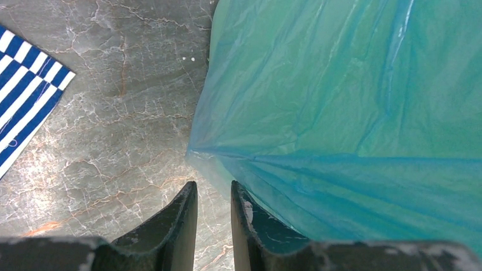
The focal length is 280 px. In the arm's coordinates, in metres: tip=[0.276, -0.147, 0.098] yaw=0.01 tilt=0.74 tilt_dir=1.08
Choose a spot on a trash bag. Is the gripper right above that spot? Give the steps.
Trash bag: pixel (338, 116)
Where the gripper would land: (170, 151)
Error right in the picture ≈ 0.135 m
Error up in the picture ≈ 0.027 m
Picture right, in the arm's axes = (cos(yaw), sin(yaw)) = (cos(0.01), sin(0.01)) = (1.000, 0.010)
Picture up, in the arm's axes = (-sin(yaw), cos(yaw)) = (-0.010, 1.000)
Move = error right × picture right + error up × picture up = 0.135 × (1.000, 0.010) + 0.027 × (-0.010, 1.000) = (0.135, 0.028) m
Goal = tip + move = (0.276, -0.147) + (0.135, 0.028) = (0.411, -0.119) m
Distance to move = √(0.135² + 0.028²) = 0.138 m
Lined up (within 0.02 m)? 0.138 ≥ 0.02, so no
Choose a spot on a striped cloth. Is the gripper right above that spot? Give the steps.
Striped cloth: pixel (5, 82)
Where the gripper would land: (170, 151)
Error right in the picture ≈ -0.103 m
Error up in the picture ≈ 0.056 m
Picture right, in the arm's axes = (cos(yaw), sin(yaw)) = (cos(0.01), sin(0.01)) = (1.000, 0.010)
Picture up, in the arm's axes = (-sin(yaw), cos(yaw)) = (-0.010, 1.000)
Move = error right × picture right + error up × picture up = -0.103 × (1.000, 0.010) + 0.056 × (-0.010, 1.000) = (-0.104, 0.055) m
Goal = tip + move = (0.276, -0.147) + (-0.104, 0.055) = (0.172, -0.092) m
Distance to move = √((-0.104)² + 0.055²) = 0.118 m
Lined up (within 0.02 m)? 0.118 ≥ 0.02, so no
